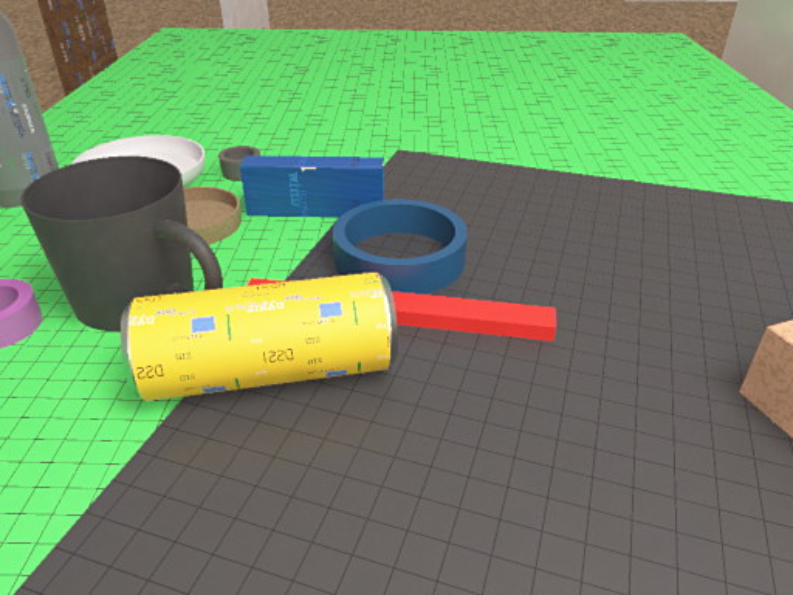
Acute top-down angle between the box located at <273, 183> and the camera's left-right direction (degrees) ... 1
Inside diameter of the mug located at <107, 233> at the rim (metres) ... 0.08
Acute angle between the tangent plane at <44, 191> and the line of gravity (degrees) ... 4
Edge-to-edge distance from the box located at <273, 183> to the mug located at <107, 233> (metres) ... 0.08
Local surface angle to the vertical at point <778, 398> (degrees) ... 0
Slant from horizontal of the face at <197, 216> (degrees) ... 0
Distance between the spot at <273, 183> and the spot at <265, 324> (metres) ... 0.20
